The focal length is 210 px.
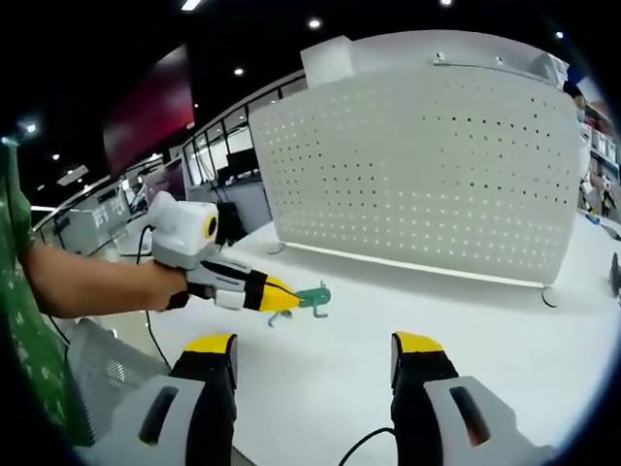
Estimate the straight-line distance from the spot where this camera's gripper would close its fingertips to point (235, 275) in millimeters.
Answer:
150

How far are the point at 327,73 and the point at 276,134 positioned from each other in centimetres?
255.8

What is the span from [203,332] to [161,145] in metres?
0.645

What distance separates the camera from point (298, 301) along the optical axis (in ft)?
0.766

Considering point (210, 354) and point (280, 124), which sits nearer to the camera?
point (210, 354)

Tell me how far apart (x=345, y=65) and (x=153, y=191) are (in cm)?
255.4

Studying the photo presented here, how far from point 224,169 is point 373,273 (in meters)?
2.818

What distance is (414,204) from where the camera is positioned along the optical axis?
324 mm

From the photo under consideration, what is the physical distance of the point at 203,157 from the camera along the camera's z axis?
4.833 metres

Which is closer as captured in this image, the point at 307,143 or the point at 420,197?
the point at 420,197

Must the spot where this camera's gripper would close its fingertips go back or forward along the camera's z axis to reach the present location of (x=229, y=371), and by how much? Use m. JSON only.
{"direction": "back", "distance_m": 0.052}

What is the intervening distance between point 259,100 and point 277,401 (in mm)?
4840

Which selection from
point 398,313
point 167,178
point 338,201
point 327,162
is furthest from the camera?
point 167,178

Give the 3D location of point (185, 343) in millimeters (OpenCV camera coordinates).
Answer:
(-238, 191, 291)

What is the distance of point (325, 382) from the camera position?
212 millimetres

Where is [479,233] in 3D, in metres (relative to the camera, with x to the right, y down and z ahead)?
(0.286, -0.012, 0.268)

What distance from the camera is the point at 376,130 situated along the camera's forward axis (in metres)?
0.298

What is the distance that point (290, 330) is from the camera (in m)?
0.303

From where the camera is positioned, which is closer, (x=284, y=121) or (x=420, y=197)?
(x=420, y=197)

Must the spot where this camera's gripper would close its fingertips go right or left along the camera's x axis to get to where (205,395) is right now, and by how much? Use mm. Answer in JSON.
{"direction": "left", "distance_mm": 51}

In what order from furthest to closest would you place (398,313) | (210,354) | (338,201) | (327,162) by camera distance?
(338,201), (327,162), (398,313), (210,354)

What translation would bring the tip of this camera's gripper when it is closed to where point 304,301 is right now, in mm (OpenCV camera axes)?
(-23, 18, 110)

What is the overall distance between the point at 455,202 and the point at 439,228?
58mm

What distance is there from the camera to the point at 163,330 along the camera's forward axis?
0.322 metres

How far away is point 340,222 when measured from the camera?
437 millimetres

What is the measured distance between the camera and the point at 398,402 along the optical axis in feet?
0.198

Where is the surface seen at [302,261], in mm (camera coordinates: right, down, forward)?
(-28, 51, 487)
